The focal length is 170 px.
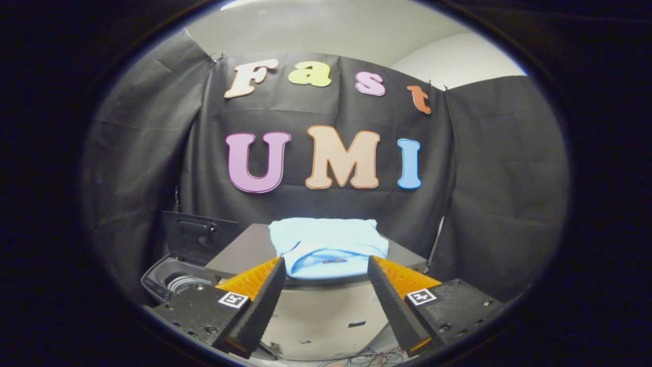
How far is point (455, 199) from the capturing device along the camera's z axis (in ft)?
2.922

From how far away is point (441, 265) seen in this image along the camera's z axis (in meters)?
0.892

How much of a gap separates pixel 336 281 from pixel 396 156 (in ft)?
2.459

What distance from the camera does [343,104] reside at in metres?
0.727

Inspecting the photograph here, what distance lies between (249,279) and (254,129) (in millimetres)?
755

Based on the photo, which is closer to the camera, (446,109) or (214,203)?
(214,203)

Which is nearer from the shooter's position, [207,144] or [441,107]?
[207,144]

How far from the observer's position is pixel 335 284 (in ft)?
0.741

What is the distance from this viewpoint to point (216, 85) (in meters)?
0.593

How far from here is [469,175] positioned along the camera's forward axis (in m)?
0.802

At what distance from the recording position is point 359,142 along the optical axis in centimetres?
73.8

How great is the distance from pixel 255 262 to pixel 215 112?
2.811ft

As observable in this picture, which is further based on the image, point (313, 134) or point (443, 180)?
point (443, 180)

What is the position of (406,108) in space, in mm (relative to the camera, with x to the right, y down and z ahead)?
(451, -551, 795)

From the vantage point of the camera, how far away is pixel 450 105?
870 millimetres

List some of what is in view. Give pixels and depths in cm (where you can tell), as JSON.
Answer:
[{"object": "folded light-blue garment", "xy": [328, 245]}, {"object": "grey box-like stand", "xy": [244, 252], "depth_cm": 28.1}, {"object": "washing machine", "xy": [175, 280]}]

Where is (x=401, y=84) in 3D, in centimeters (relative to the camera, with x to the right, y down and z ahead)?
(45.5, -77.5, 78.6)

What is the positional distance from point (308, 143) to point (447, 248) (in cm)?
117.1
